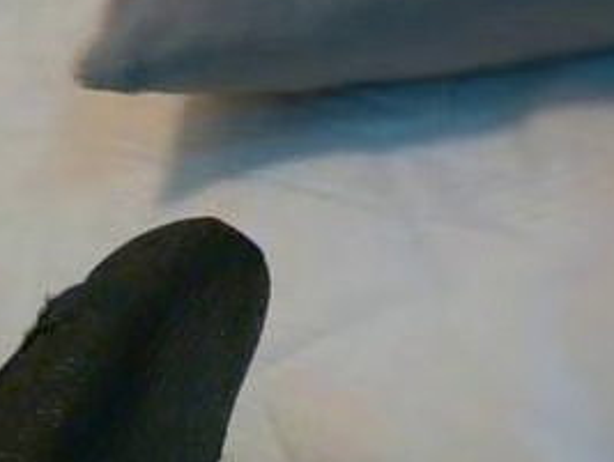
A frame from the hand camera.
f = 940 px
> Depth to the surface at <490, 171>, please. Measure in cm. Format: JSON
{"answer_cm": 37.6}
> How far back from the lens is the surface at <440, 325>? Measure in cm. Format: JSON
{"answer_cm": 33.9}
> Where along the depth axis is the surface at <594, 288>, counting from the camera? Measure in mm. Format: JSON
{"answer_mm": 326}
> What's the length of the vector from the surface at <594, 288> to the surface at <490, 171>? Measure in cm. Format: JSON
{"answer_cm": 7.3}
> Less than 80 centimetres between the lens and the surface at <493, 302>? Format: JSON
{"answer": true}
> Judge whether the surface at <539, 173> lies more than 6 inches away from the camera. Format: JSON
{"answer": true}
